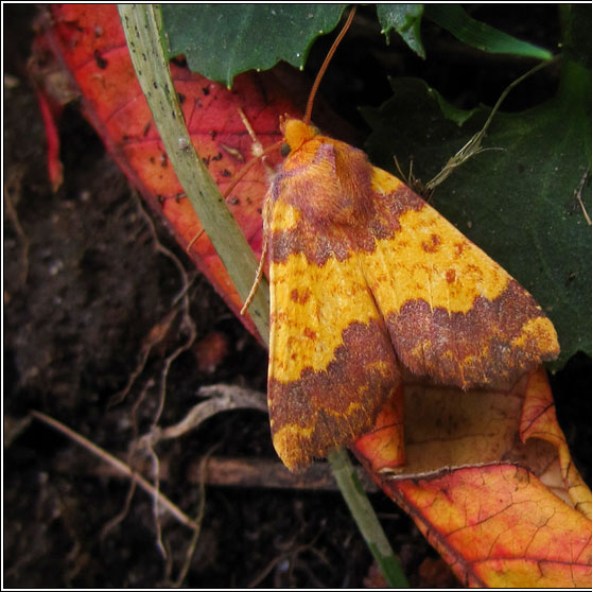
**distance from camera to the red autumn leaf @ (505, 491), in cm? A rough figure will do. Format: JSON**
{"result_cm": 6}

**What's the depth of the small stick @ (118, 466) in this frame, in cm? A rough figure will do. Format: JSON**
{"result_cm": 7}

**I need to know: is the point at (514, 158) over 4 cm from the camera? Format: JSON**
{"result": true}

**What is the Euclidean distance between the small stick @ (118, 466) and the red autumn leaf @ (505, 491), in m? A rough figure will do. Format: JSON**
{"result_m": 0.03}

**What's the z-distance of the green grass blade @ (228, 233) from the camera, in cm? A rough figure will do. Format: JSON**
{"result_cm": 6}

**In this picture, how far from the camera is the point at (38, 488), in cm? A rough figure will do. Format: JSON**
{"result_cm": 7}

